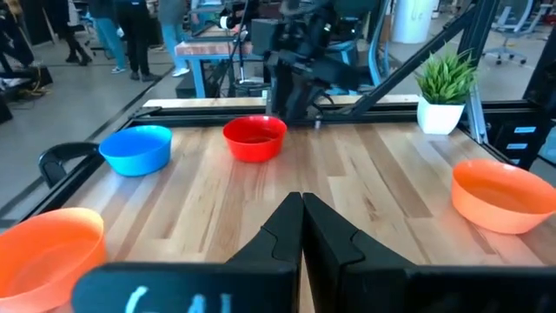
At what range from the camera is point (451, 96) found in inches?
20.92

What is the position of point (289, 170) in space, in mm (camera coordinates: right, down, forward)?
(16, 21, 488)

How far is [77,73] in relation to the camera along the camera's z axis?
417.6cm

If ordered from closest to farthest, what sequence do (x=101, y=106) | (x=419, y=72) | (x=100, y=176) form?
1. (x=100, y=176)
2. (x=419, y=72)
3. (x=101, y=106)

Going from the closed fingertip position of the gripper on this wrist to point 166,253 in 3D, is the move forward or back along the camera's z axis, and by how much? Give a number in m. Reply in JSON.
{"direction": "forward", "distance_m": 0.235}

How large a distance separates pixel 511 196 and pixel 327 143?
0.303 m

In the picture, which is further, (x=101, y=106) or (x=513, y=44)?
(x=513, y=44)

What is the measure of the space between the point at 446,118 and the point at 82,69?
519.4 centimetres

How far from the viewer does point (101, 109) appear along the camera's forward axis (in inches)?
117.09

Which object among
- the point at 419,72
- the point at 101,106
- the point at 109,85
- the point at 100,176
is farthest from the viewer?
the point at 109,85

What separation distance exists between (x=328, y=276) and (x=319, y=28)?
1.187ft

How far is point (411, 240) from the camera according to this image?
351mm

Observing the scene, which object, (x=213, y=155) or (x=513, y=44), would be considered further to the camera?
(x=513, y=44)

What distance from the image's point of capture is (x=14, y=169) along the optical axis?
202.5cm

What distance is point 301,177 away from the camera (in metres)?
0.472

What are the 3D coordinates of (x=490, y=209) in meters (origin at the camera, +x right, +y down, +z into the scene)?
(0.259, 0.062, 0.343)

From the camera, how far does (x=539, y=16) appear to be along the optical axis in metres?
4.043

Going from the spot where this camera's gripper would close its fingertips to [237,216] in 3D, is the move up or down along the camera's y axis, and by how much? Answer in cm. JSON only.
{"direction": "down", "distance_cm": 6.3}

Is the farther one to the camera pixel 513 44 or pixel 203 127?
pixel 513 44

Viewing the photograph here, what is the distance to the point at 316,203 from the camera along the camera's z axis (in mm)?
94

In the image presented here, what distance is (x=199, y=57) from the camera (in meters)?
1.565

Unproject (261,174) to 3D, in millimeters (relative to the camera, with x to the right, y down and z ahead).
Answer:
(-33, 27, 483)

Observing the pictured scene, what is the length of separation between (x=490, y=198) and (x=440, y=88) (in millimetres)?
234

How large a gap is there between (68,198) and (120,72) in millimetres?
4448

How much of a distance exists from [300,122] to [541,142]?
56.2 centimetres

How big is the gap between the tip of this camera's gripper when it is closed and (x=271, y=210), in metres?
0.302

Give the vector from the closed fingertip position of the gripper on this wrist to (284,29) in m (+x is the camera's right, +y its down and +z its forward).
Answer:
(-0.005, -0.187, 0.254)
